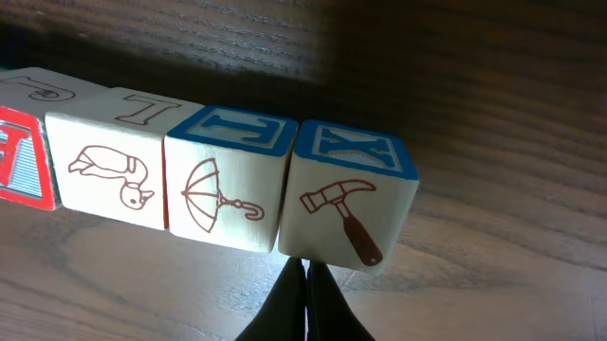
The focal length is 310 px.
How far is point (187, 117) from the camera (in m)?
0.086
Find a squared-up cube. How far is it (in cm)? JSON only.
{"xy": [353, 183], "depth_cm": 7.2}
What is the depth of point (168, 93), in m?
0.101
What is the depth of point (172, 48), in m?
0.094
